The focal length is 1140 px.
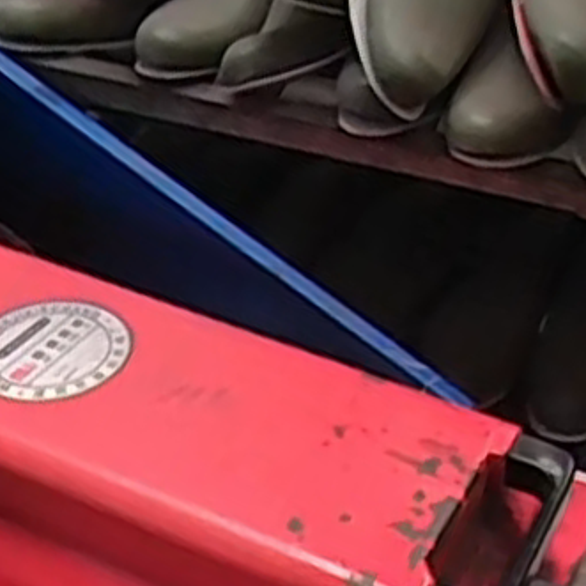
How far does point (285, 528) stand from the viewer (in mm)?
617

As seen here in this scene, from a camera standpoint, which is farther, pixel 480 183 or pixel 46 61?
pixel 46 61

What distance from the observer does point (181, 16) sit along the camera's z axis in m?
0.906

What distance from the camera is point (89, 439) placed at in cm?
67.4

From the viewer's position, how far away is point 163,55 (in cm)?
88.8

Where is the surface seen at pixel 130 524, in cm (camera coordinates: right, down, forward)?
(-8.9, 12.7, 64.9)

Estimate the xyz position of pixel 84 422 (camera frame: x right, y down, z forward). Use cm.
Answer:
(-12.1, 7.5, 68.8)

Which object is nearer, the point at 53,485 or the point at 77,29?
the point at 53,485

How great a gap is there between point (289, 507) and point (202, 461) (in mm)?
64

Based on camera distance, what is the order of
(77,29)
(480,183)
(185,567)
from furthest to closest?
1. (77,29)
2. (480,183)
3. (185,567)

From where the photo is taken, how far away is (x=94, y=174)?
36.50 inches

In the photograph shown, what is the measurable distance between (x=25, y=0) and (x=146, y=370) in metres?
0.359

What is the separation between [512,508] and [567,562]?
54 mm

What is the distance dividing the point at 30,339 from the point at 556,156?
1.211ft

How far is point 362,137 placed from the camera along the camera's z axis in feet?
2.762

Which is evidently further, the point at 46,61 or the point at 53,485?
the point at 46,61

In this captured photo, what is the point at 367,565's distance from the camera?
59.7cm

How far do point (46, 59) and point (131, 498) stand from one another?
428 mm

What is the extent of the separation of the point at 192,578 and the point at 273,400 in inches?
4.56

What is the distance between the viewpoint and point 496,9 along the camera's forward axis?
799mm

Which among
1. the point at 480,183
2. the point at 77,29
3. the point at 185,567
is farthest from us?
the point at 77,29

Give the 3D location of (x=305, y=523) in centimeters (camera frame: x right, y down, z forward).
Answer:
(0.7, 12.2, 61.9)

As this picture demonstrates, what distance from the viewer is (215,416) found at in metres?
0.693
